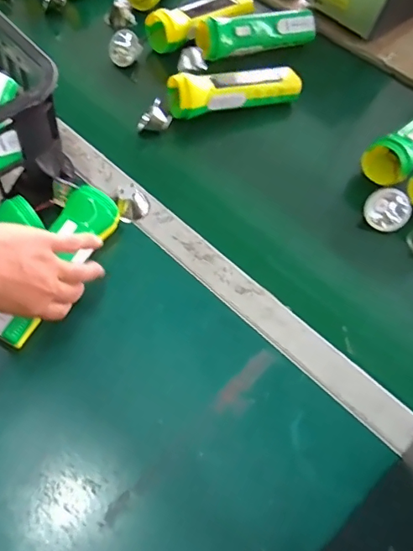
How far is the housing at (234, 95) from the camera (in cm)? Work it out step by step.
Opposite edges: (166, 96), (301, 89)
Physical size ≈ 16.5 cm
Apparent size = √((301 − 166)² + (96 − 89)²) = 135 px
Focal length ≈ 470 px
Distance from the camera = focal length × physical size / apparent size = 470 × 16.5 / 135 = 57.4 cm
